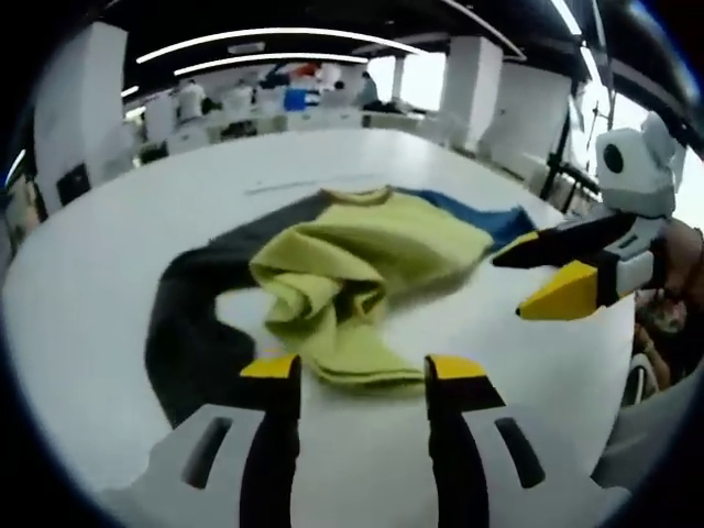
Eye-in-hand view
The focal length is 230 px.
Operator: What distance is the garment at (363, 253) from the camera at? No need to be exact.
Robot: ~7 inches
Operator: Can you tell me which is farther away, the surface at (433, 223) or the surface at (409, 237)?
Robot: The surface at (433, 223)
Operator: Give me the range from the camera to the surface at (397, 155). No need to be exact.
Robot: ~24 inches
